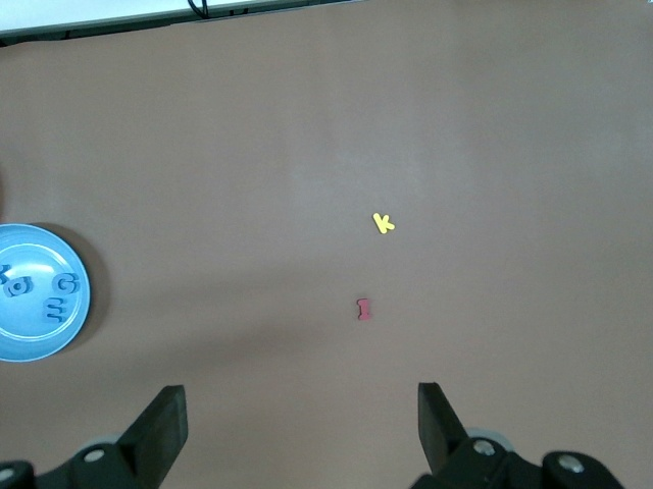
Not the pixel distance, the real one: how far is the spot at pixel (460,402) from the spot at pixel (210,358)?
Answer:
about 15.7in
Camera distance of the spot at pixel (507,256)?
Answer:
about 24.3in
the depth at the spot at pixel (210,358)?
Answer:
about 23.6in
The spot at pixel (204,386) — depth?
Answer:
about 23.6in
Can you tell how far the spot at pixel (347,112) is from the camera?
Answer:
about 23.3in
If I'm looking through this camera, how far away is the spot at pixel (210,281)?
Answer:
about 23.4in
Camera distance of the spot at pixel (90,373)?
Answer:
about 23.2in
